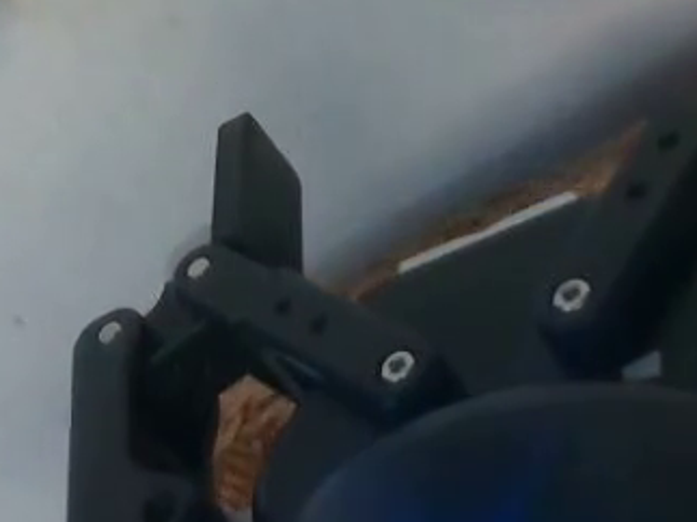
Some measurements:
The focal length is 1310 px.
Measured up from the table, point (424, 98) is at 0.0 cm.
